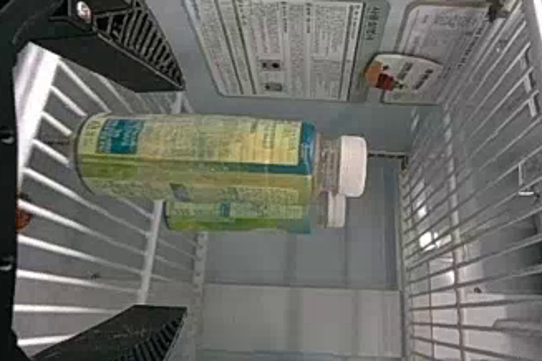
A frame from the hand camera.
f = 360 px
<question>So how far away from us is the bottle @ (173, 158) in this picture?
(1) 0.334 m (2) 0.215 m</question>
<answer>2</answer>
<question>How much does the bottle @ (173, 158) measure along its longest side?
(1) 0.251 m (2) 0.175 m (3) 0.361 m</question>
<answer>2</answer>
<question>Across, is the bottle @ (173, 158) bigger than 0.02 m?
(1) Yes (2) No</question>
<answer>1</answer>
